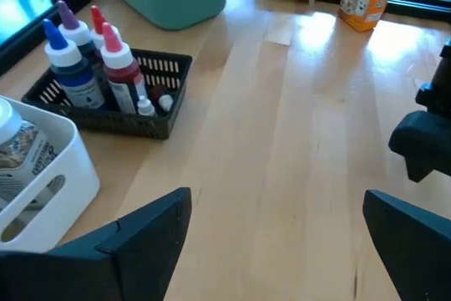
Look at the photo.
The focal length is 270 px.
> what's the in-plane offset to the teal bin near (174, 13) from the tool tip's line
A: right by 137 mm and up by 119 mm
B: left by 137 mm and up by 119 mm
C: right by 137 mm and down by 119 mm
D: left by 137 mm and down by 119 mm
B
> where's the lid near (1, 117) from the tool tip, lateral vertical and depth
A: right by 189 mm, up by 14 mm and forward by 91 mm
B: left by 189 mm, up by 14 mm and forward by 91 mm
B
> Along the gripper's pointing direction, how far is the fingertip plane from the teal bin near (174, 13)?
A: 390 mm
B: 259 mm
A
